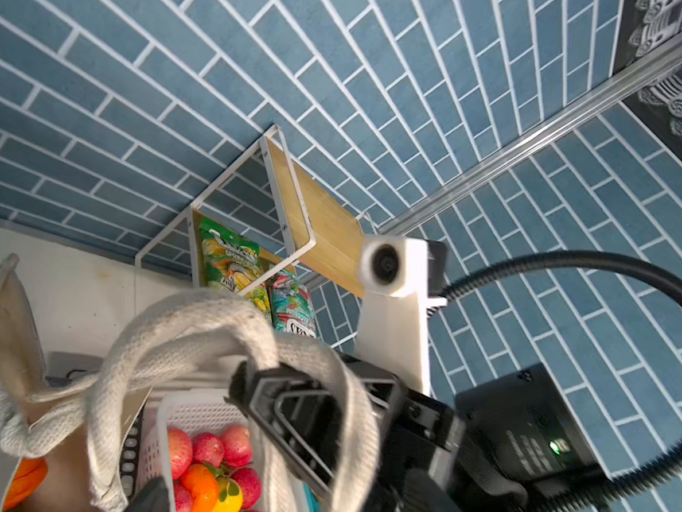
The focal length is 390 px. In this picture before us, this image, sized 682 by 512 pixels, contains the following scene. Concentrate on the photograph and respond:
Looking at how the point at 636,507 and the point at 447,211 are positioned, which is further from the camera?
the point at 447,211

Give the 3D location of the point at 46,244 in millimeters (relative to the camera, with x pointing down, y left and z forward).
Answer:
(-17, 454, 533)

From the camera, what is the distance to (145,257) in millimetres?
702

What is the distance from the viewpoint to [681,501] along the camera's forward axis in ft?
2.09

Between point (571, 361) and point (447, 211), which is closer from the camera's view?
point (571, 361)

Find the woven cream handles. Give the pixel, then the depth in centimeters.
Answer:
(180, 311), 13.9 centimeters

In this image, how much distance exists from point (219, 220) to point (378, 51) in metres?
0.37

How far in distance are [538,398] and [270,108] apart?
0.47 meters

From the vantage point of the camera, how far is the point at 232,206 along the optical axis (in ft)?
2.22

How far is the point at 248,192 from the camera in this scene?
0.66 meters

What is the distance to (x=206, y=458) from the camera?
1.757 ft

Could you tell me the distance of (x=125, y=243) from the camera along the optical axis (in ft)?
2.13

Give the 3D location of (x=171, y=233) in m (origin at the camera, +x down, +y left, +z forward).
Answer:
(-0.038, 0.316, 0.673)

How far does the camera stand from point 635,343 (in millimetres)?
712

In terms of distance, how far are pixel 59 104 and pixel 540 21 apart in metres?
0.67

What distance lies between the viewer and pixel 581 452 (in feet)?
0.71

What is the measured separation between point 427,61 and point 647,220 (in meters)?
0.48

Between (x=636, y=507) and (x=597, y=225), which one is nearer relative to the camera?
(x=636, y=507)
